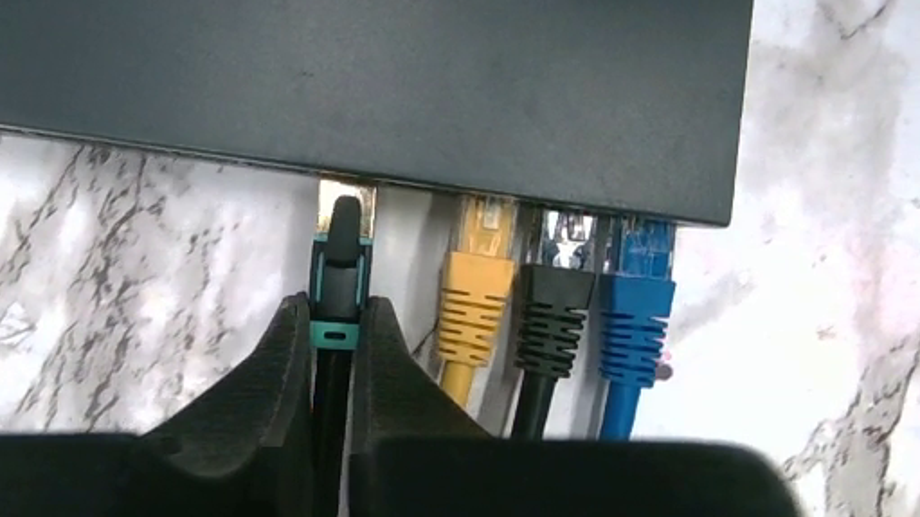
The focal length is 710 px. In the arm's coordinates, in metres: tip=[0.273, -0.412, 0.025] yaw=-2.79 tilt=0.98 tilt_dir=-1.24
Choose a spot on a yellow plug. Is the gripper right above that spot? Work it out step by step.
Yellow plug: at (481, 269)
Spot straight below the gripper: (341, 314)
Error right in the picture ≈ 0.027 m
Error up in the picture ≈ 0.009 m
Picture right, in the arm's axes = (cos(yaw), sin(yaw)) = (cos(-2.79), sin(-2.79)) = (-0.939, -0.344)
Picture up, in the arm's axes = (-sin(yaw), cos(yaw)) = (0.344, -0.939)
Move = error right × picture right + error up × picture up = 0.027 × (-0.939, -0.344) + 0.009 × (0.344, -0.939) = (-0.022, -0.018) m
Target = tip + move = (0.273, -0.412) + (-0.022, -0.018) = (0.251, -0.430) m
Distance to move = √((-0.022)² + (-0.018)²) = 0.028 m
Lined up (within 0.02 m)? 0.028 ≥ 0.02, so no
